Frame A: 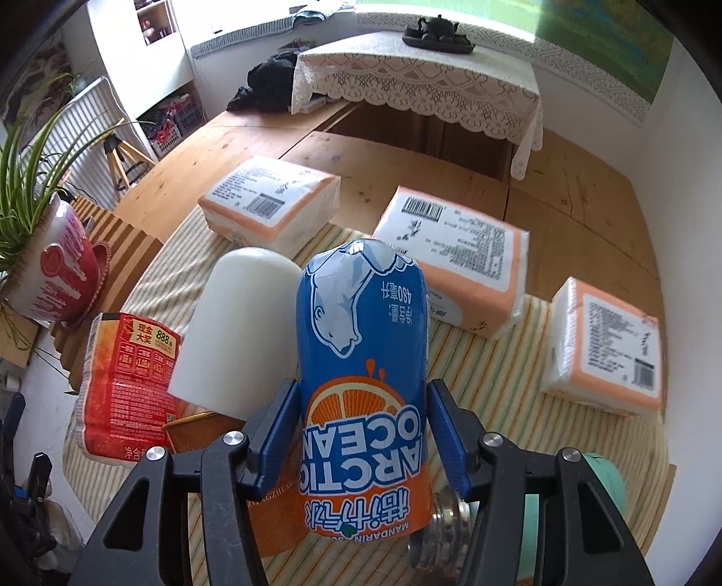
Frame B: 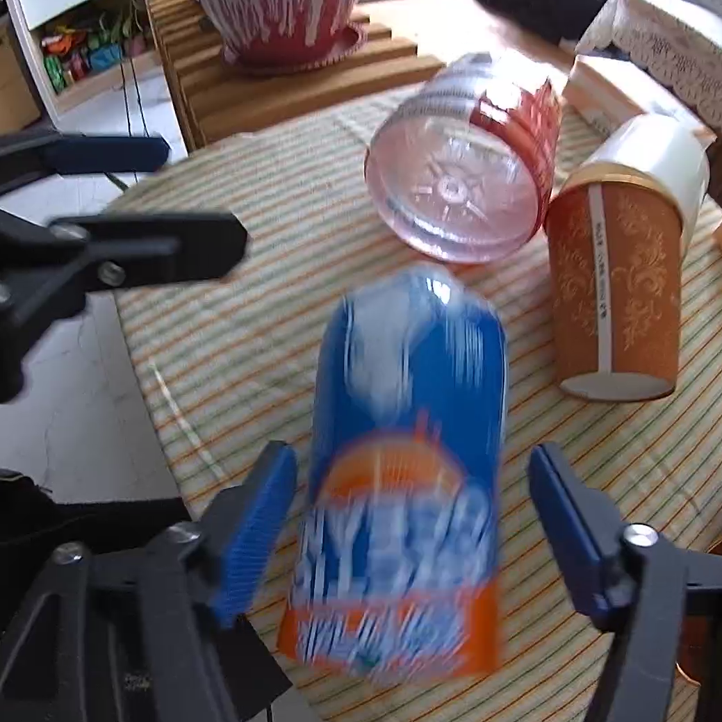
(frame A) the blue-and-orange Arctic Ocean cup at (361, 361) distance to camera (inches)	3.8
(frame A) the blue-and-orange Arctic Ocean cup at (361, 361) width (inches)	2.1
